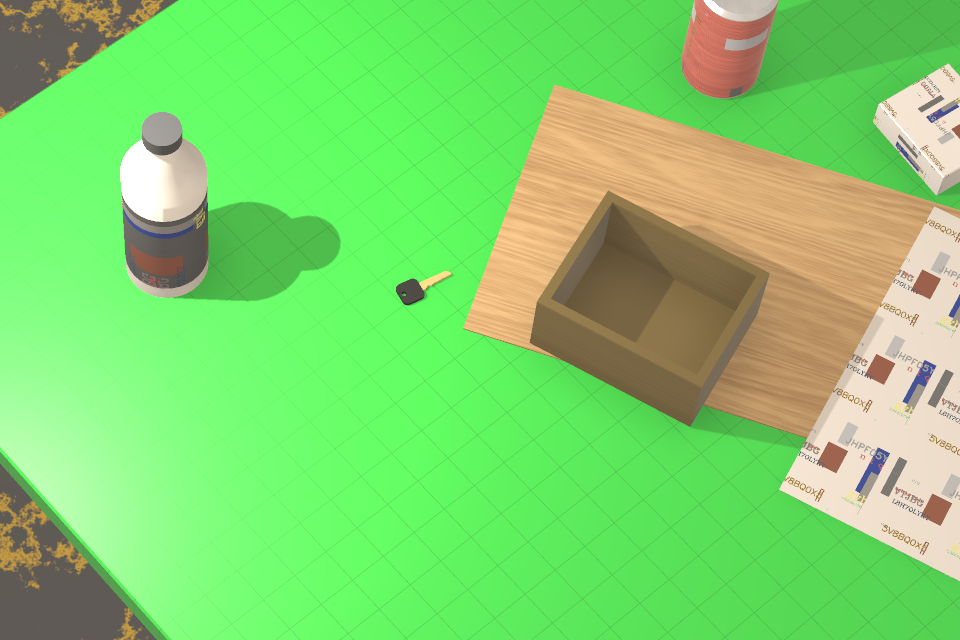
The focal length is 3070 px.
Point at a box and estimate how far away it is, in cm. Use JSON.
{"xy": [926, 127], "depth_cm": 252.3}
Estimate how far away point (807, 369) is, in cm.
243.9
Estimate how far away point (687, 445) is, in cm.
240.1
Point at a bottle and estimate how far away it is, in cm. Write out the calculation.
Location: (165, 209)
Endpoints: (122, 206), (207, 202)
Size in the image = √((207 − 122)² + (206 − 202)²) = 85 px
True size ≈ 6.4 cm
Distance = focal length × true size ÷ size in the image = 3070 × 6.4 ÷ 85 = 231.2 cm
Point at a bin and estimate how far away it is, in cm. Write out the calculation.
Location: (648, 308)
Endpoints: (562, 262), (734, 352)
Size in the image = √((734 − 562)² + (352 − 262)²) = 194 px
True size ≈ 15.2 cm
Distance = focal length × true size ÷ size in the image = 3070 × 15.2 ÷ 194 = 240.5 cm
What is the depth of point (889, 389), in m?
2.44
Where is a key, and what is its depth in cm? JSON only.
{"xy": [417, 288], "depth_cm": 244.8}
